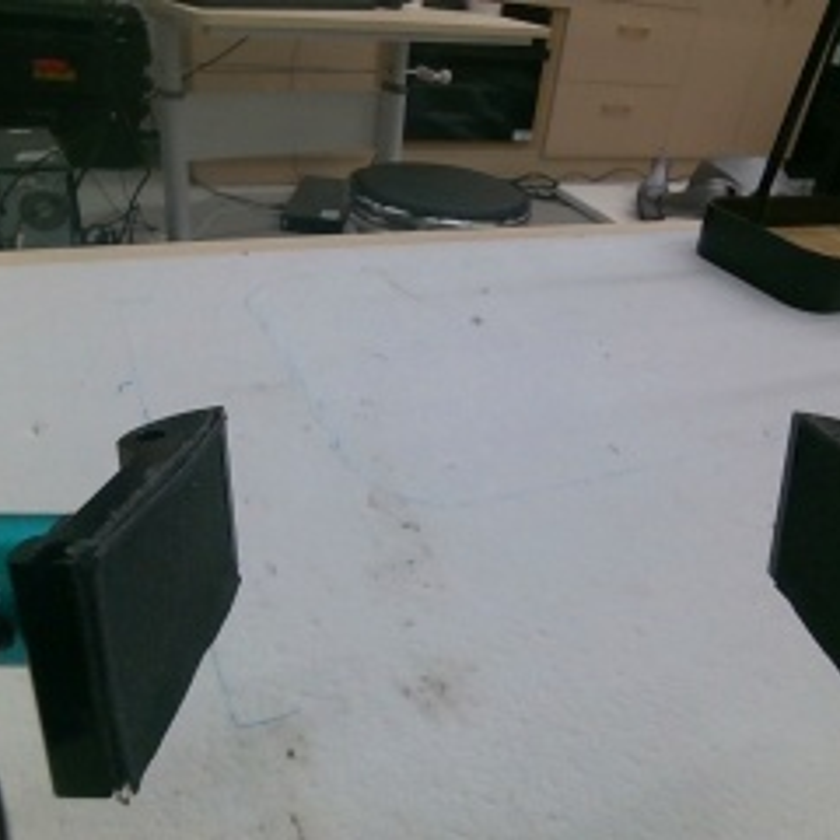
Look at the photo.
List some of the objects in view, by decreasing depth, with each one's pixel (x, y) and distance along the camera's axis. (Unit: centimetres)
- wooden drawer cabinet: [589, 120], 250.5 cm
- white desk: [194, 127], 170.9 cm
- black round stool: [404, 194], 122.6 cm

